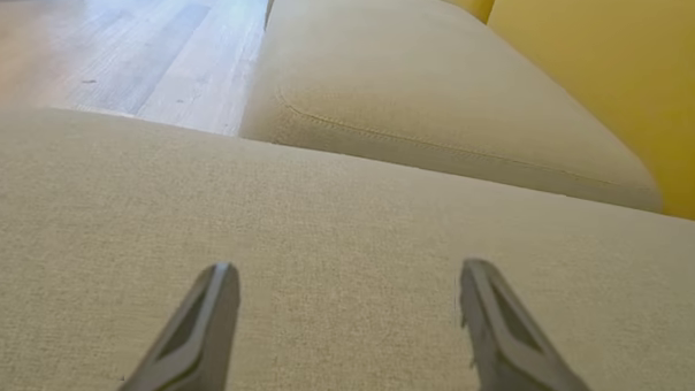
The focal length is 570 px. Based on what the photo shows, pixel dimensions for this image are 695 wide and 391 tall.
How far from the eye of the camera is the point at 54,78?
1.341 m

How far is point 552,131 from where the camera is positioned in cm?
76.0

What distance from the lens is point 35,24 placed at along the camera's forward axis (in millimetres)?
1621

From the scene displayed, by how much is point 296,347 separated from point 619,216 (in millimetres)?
344

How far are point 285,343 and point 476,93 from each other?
60.9cm

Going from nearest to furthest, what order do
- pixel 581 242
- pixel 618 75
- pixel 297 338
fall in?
pixel 297 338, pixel 581 242, pixel 618 75

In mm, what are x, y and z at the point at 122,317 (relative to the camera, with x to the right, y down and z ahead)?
(-104, 56, 258)

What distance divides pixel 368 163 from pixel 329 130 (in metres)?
0.214

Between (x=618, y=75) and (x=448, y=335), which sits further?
(x=618, y=75)

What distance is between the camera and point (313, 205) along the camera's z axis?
381 millimetres

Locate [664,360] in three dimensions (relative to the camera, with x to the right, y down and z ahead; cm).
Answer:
(17.8, 9.3, 31.6)

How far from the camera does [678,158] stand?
792 mm

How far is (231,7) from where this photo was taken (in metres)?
2.297

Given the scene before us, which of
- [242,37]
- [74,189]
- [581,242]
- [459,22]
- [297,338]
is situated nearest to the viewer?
[297,338]

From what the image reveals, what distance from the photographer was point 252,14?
2272mm

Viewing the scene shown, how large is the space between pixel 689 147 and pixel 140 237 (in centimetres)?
75.5

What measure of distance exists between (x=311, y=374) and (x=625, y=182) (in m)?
0.654

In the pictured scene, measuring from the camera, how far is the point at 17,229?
30.1 cm

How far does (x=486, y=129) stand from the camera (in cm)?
72.3

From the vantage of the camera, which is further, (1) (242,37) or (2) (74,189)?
(1) (242,37)

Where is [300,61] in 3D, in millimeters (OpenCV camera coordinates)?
(-64, -184, 770)

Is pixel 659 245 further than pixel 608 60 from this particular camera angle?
No

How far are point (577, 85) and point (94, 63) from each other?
118.2 centimetres
